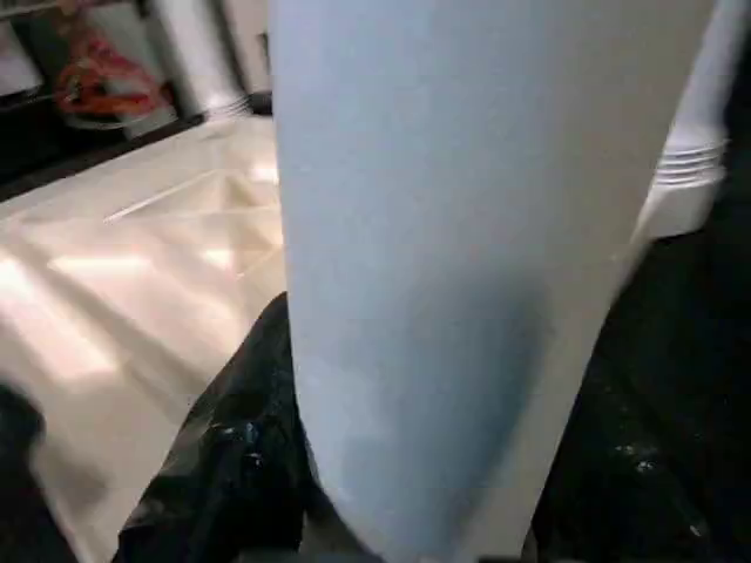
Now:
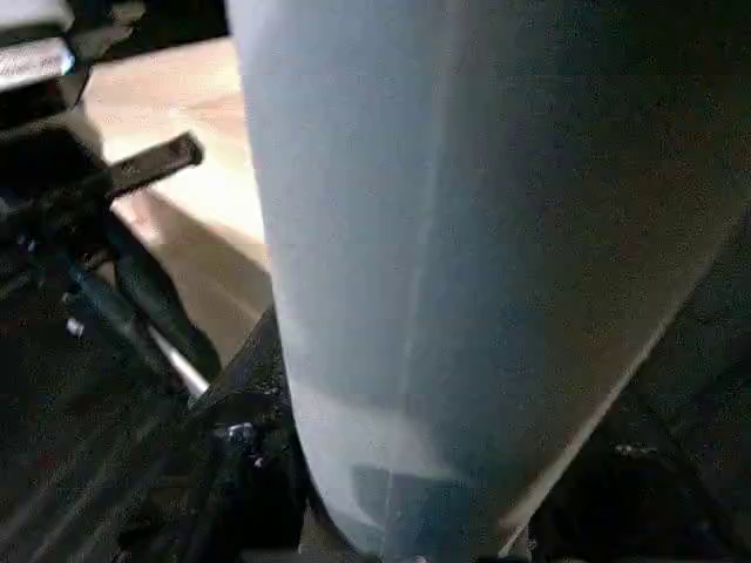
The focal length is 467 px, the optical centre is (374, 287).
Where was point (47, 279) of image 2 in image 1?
out of view
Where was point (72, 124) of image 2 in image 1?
out of view
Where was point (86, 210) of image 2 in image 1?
out of view
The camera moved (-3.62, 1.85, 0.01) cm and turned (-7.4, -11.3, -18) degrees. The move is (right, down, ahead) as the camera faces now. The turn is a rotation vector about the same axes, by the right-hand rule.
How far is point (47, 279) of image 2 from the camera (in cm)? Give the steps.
In image 1: out of view, so can't triangulate
Depth: about 18.1 cm
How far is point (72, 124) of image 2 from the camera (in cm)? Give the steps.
In image 1: out of view, so can't triangulate
Depth: about 19.3 cm
